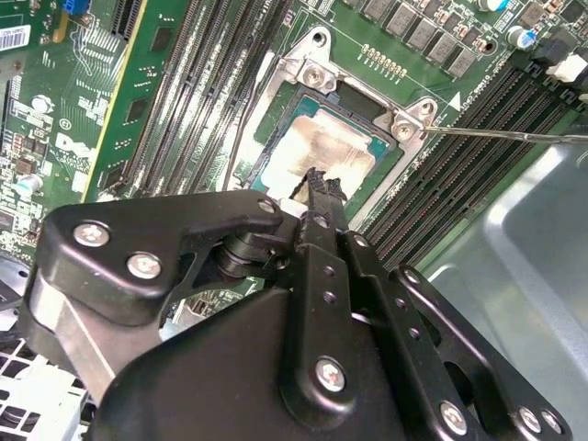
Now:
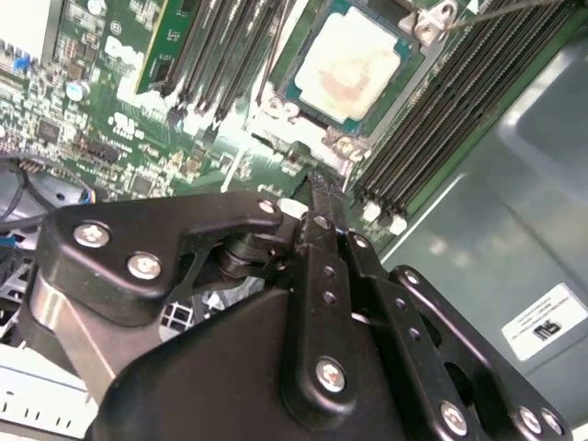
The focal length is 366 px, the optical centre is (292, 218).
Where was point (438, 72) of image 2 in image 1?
[419, 166]
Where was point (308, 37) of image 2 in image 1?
[274, 134]
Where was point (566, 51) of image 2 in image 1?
[558, 147]
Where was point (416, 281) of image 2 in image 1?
on the gripper
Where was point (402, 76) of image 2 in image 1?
[380, 171]
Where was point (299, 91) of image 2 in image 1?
[267, 188]
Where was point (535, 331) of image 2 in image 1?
out of view
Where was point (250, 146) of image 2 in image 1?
hidden
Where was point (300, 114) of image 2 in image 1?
hidden
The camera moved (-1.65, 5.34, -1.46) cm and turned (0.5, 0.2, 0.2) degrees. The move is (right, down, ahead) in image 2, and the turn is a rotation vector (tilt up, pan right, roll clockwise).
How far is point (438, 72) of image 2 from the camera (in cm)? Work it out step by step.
Match in image 1: (419, 166)
Lens distortion: small
Without the rotation = (419, 166) rotated by (-0.5, -0.2, -0.2) degrees = (417, 169)
Disparity in y = 169 - 72 = 97 px
Pixels from centre = 169 - 218 = -49 px
Depth = (focal length * move down - pixels from centre * move ahead) / disparity = (366 * 5.34 - (-49) * (-1.46)) / 97 = (1954.44 - 71.54) / 97 = 1882.9 / 97 = 19.4 cm
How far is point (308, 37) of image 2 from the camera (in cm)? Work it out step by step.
Match in image 1: (274, 134)
Lens distortion: small
Without the rotation = (274, 134) rotated by (-0.5, -0.2, -0.2) degrees = (272, 137)
Disparity in y = 137 - 37 = 100 px
Pixels from centre = 137 - 218 = -81 px
Depth = (focal length * move down - pixels from centre * move ahead) / disparity = (366 * 5.34 - (-81) * (-1.46)) / 100 = (1954.44 - 118.26) / 100 = 1836.18 / 100 = 18.4 cm
